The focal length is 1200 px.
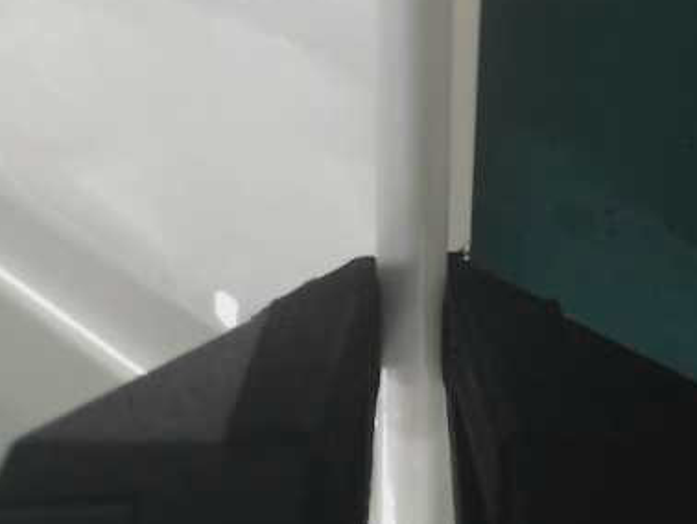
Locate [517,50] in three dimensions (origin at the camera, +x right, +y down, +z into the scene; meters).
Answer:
(0.027, -0.034, 0.191)

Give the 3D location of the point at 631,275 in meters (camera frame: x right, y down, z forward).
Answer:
(0.045, 0.002, 0.191)

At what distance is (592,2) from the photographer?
179mm

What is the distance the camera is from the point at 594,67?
183 mm

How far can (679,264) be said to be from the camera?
0.185 m

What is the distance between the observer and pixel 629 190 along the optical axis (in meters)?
0.186

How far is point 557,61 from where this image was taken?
0.187m

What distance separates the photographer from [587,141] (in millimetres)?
188

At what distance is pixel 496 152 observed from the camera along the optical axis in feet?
0.656

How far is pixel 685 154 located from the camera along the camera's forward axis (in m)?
0.178

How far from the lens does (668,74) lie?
0.574 feet

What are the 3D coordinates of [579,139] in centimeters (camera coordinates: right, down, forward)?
(3.7, -1.9, 18.9)
